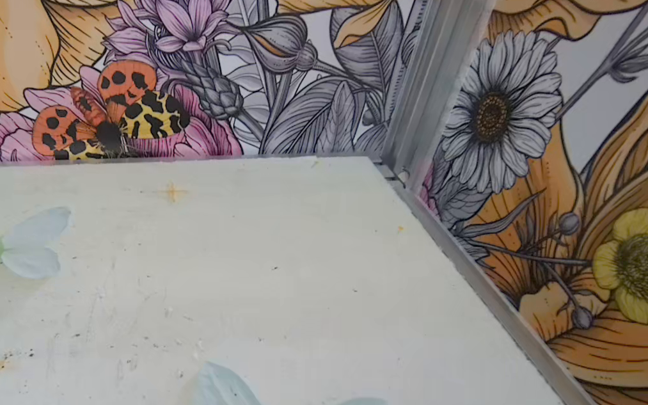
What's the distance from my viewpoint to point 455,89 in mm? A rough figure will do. Its depth is about 476 mm.
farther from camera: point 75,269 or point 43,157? Probably point 43,157.
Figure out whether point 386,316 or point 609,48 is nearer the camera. Closer: point 386,316
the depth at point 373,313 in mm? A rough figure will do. It's about 288 mm away.
